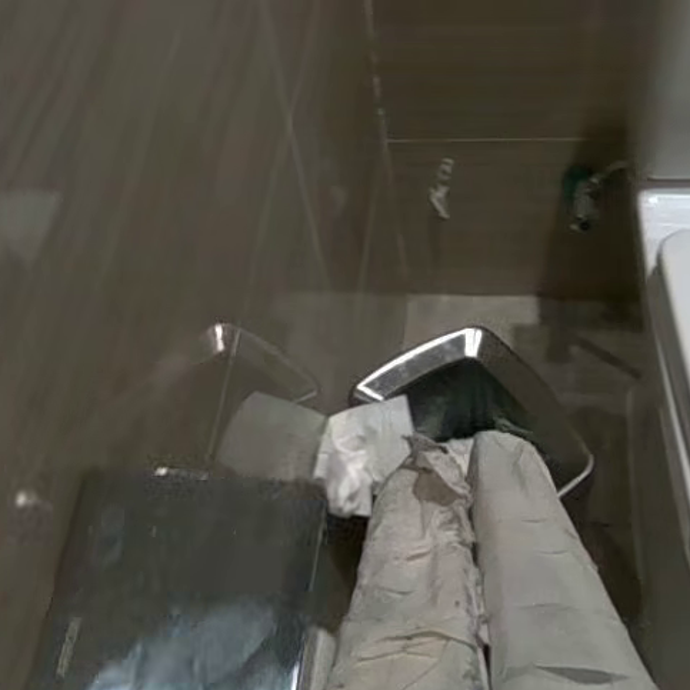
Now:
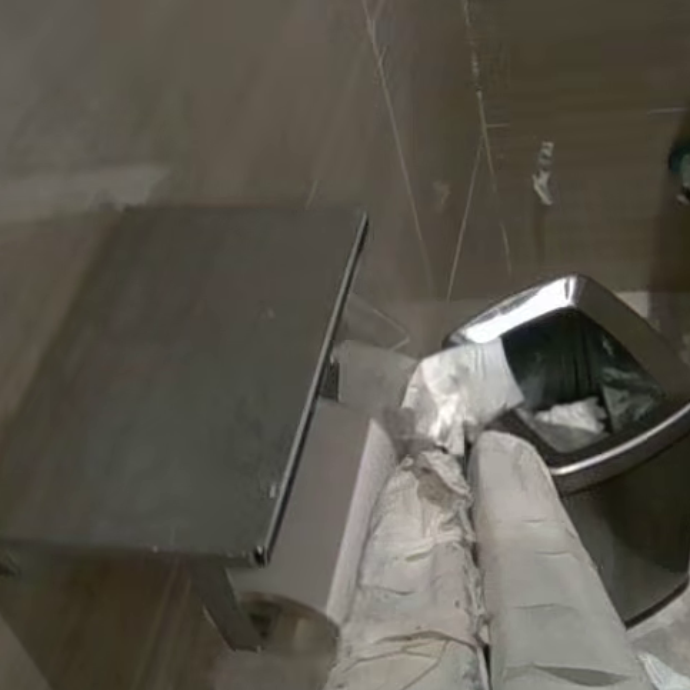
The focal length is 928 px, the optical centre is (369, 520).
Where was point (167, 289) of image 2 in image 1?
[143, 570]
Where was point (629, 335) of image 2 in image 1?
[518, 384]
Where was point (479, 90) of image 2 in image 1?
[381, 108]
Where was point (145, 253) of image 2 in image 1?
[116, 522]
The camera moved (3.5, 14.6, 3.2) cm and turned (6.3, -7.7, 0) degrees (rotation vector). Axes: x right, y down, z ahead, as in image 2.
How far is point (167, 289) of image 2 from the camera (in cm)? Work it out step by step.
In image 1: (143, 570)
Lens distortion: small
Corrected for the turn = (143, 570) rotated by (-6.3, 7.7, 0) degrees = (270, 671)
Disparity in y = 671 - 289 = 382 px
Pixels from centre = 671 - 520 = 151 px
Depth = (focal length * move down - pixels from centre * move ahead) / disparity = (928 * 14.6 - 151 * 3.2) / 382 = (13548.8 - 483.2) / 382 = 13065.6 / 382 = 34.2 cm
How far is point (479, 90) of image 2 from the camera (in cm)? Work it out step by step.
In image 1: (381, 108)
Lens distortion: small
Corrected for the turn = (381, 108) rotated by (-6.3, 7.7, 0) degrees = (504, 221)
Disparity in y = 221 - 90 = 131 px
Pixels from centre = 221 - 520 = -299 px
Depth = (focal length * move down - pixels from centre * move ahead) / disparity = (928 * 14.6 - (-299) * 3.2) / 131 = (13548.8 - (-956.8)) / 131 = 14505.6 / 131 = 110.7 cm
